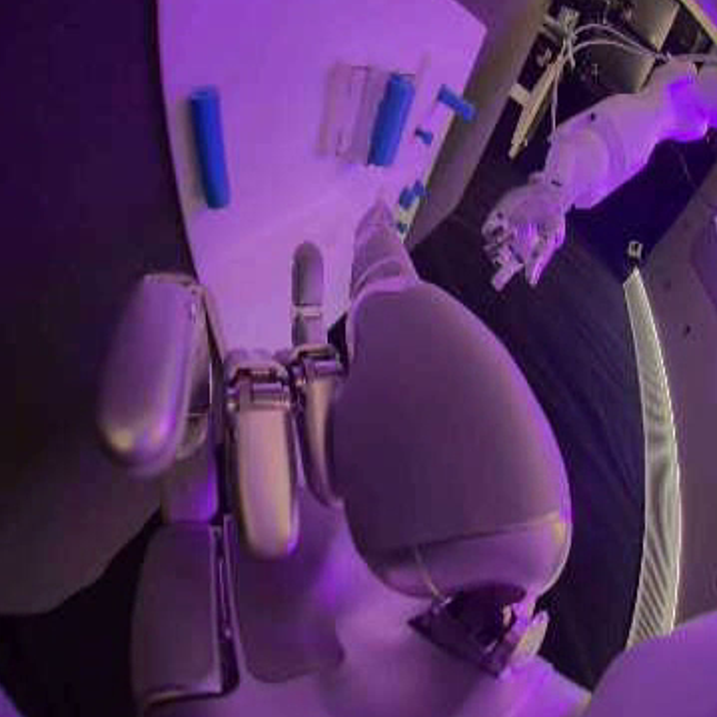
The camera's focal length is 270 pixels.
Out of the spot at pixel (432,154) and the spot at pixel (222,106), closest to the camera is the spot at pixel (222,106).
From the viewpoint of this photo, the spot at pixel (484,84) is 33.6cm away.
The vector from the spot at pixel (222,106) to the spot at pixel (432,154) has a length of 33.6cm.
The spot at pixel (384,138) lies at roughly 18.5cm from the camera.
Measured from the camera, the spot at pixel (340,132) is 16.8cm away.
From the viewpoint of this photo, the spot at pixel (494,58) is 29.9cm away.
